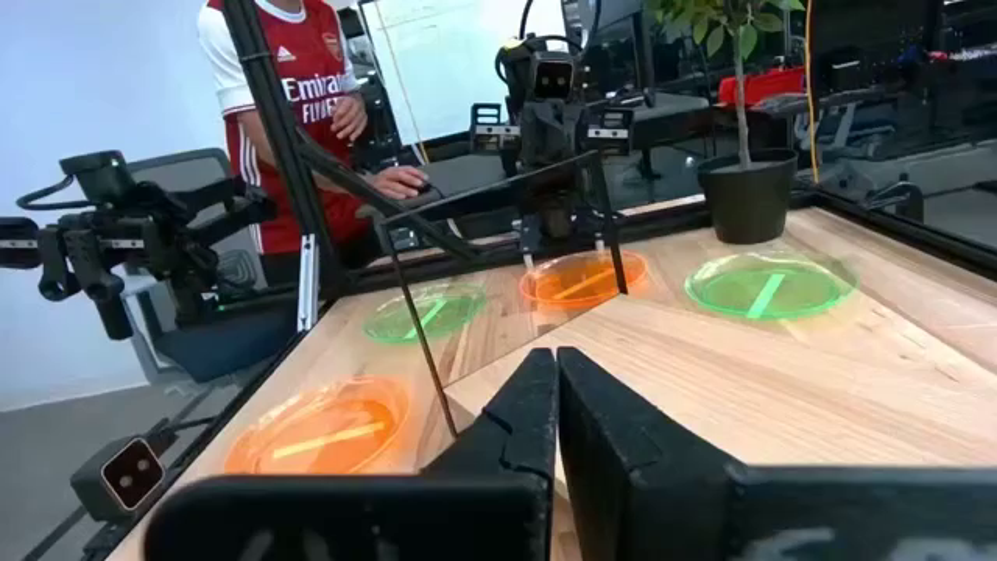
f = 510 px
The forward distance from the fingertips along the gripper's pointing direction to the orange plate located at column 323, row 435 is 273 mm.
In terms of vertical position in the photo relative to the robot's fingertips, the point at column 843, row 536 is further down.
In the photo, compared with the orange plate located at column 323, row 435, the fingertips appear higher.
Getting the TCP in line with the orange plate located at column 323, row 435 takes 176 mm left and 228 mm down.
